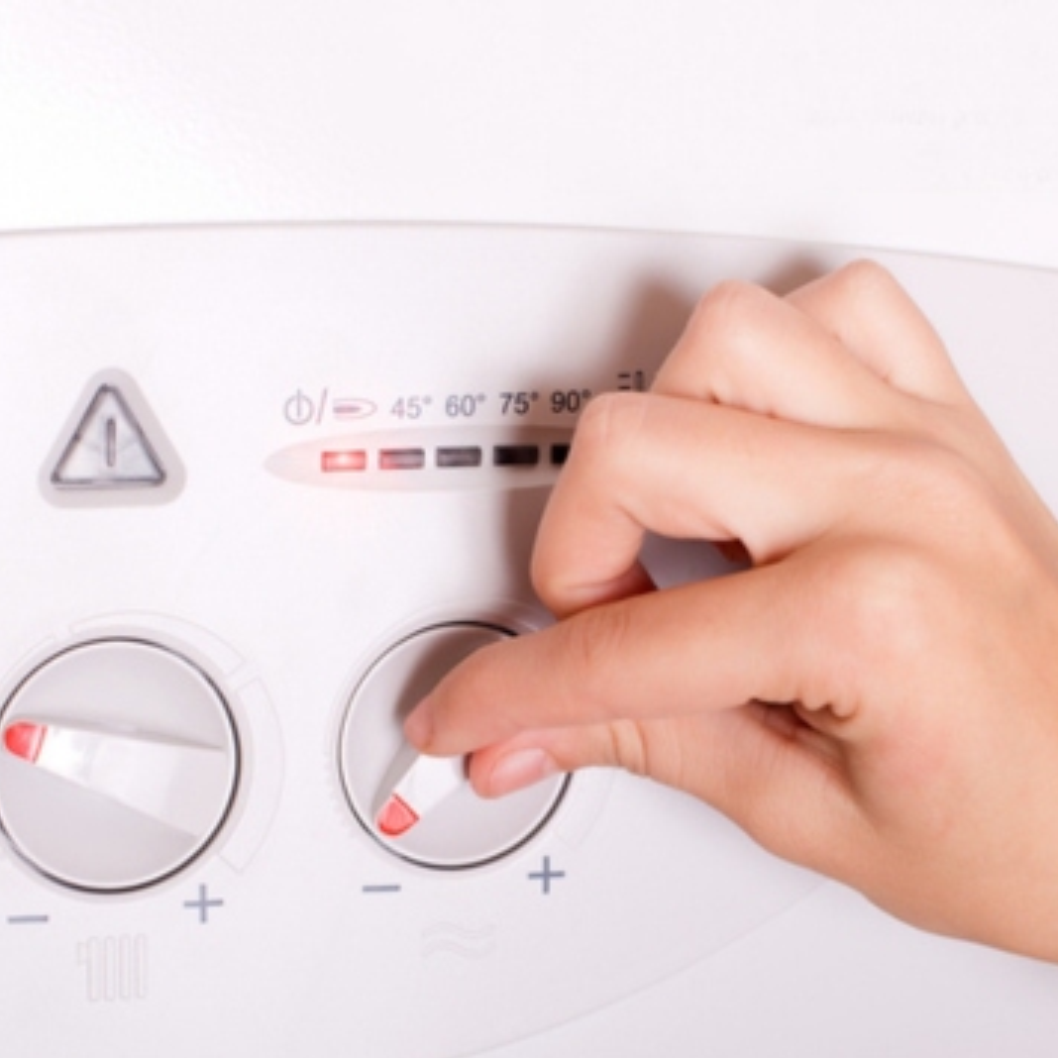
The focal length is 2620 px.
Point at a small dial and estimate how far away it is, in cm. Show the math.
Pixel: (114, 765)
Endpoints: (28, 860), (200, 670)
Apparent span = sqrt((200 - 28)^2 + (860 - 670)^2) = 256 px
Real span: about 4.3 cm
Depth = focal length * real span / apparent span = 2620 * 4.3 / 256 = 44.0 cm
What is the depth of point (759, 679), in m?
0.414
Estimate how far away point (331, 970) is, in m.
0.452
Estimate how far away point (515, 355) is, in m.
0.446
